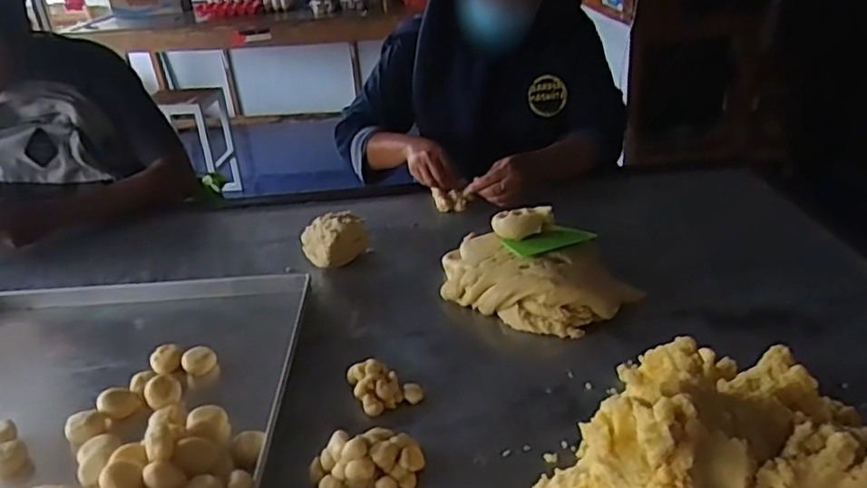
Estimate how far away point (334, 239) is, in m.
1.007
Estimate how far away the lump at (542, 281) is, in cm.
90.7
